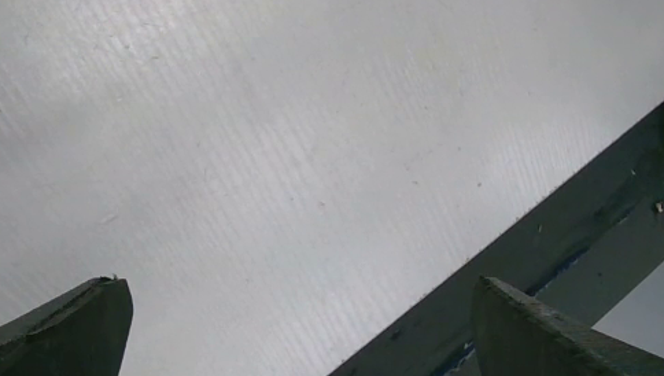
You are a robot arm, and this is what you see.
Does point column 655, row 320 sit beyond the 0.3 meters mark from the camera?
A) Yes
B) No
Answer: A) Yes
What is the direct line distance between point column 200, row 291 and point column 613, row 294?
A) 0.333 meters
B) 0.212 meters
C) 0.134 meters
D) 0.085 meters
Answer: A) 0.333 meters
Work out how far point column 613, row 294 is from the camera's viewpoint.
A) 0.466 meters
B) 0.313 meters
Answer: A) 0.466 meters
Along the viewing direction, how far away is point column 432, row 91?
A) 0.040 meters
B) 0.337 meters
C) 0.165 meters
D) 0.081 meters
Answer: B) 0.337 meters
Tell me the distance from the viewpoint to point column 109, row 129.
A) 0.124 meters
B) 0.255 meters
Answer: B) 0.255 meters
